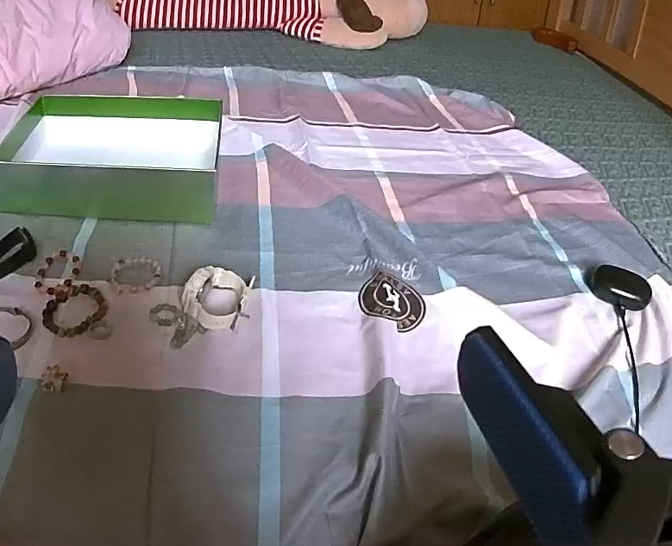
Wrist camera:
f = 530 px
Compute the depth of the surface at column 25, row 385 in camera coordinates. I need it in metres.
That's 0.393 m.
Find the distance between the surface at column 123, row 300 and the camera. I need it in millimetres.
About 494 mm.
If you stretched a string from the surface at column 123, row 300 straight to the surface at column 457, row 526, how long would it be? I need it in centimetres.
My estimate is 36.9 cm.
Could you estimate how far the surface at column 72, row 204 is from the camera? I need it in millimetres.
I'd say 560 mm.
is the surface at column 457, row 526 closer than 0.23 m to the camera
no
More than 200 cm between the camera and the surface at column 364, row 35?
no
